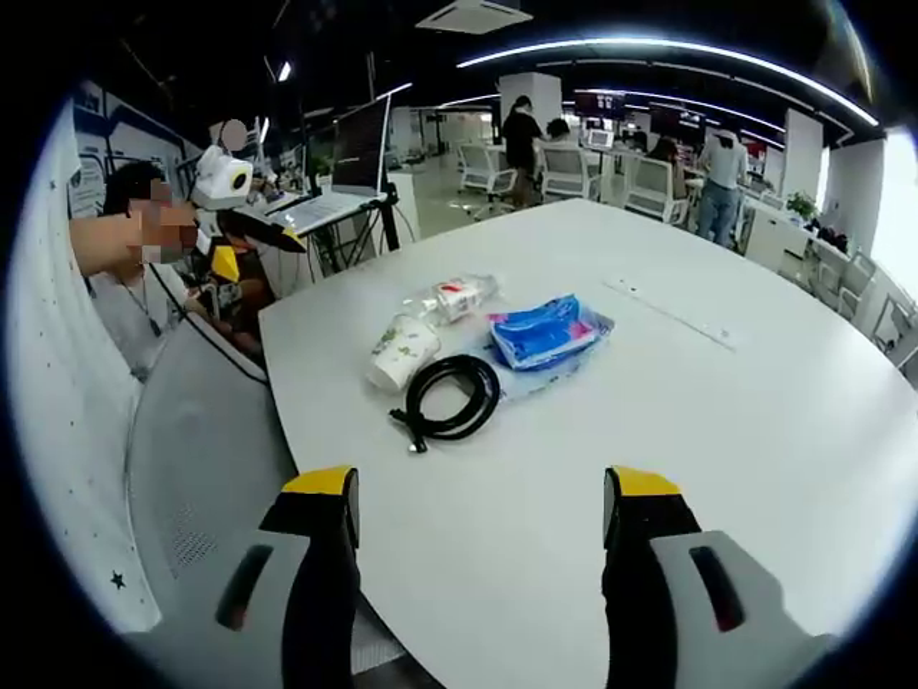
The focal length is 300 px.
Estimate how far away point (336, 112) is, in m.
4.023
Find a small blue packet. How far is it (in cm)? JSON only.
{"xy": [537, 338], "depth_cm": 38.5}
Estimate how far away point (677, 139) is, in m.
2.105
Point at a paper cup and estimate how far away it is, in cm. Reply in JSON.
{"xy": [409, 343], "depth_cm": 34.7}
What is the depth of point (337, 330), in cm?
46.7
